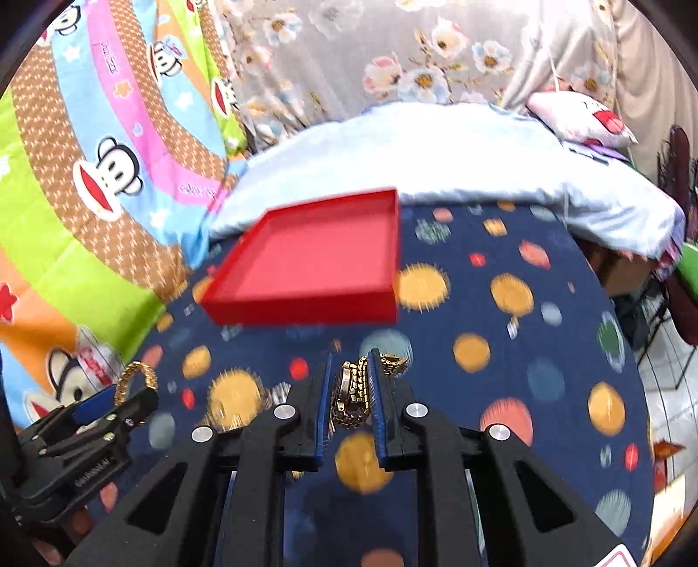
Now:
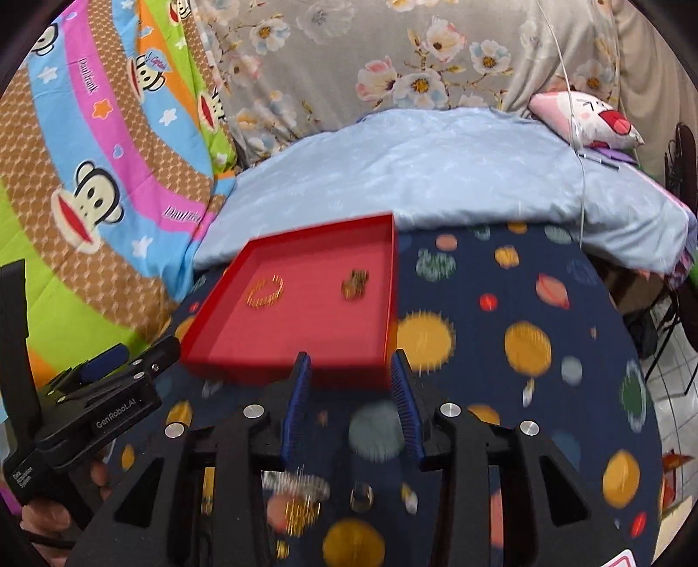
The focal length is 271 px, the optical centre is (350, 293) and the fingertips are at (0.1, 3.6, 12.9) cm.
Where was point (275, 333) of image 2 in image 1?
[291, 282]
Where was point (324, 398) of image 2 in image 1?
[337, 329]
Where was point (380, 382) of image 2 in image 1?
[388, 313]
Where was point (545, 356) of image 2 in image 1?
[527, 300]
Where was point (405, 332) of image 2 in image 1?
[407, 279]
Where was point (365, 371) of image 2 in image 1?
[374, 300]
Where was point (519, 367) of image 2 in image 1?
[504, 306]
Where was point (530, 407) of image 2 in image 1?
[516, 339]
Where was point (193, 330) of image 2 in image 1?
[212, 285]
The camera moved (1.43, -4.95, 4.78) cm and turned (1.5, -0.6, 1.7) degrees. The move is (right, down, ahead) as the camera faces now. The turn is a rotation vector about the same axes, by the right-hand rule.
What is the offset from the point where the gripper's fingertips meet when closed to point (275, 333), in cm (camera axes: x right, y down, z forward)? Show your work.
Same point in image 1: (291, 282)
Lens distortion: small
Corrected for the turn = (291, 282) rotated by (-1.5, 0.6, -1.7) degrees = (294, 291)
Disparity in y = 291 − 333 = -42 px
Pixels from centre = 291 − 293 = -2 px
Depth = (focal length × move down − pixels from centre × move ahead) / disparity = (271 × (-4.95) − (-2) × 4.78) / (-42) = (-1341.45 − (-9.56)) / (-42) = -1331.89 / (-42) = 31.7 cm
Right of the camera ≈ -9.1 cm
Down from the camera ≈ 4.8 cm
Offset = (right, down, depth) − fingertips = (-9.1, 4.8, 31.7) − (0.1, 3.6, 12.9) = (-9.2, 1.2, 18.8) cm
Between the fingers? no
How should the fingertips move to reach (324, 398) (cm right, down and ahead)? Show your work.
Same point in image 1: (337, 329)
Lens distortion: too large to triangulate
Depth by eye ≈ 23.2 cm
Right of the camera ≈ -2.4 cm
Down from the camera ≈ 9.5 cm
Offset = (right, down, depth) − fingertips = (-2.4, 9.5, 23.2) − (0.1, 3.6, 12.9) = (-2.5, 5.9, 10.3) cm
Between the fingers? no
